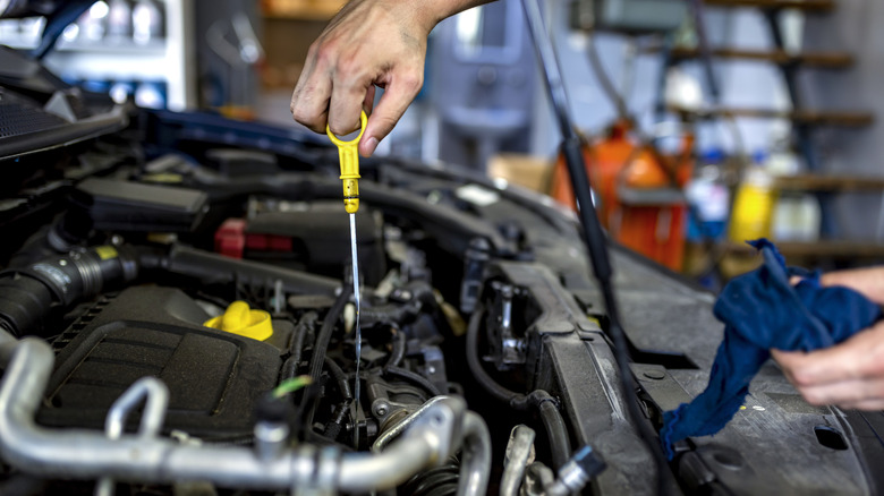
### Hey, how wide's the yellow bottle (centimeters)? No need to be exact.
14 cm

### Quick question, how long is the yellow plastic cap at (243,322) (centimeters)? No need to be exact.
7 cm

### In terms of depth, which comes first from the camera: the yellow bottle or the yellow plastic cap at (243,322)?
the yellow plastic cap

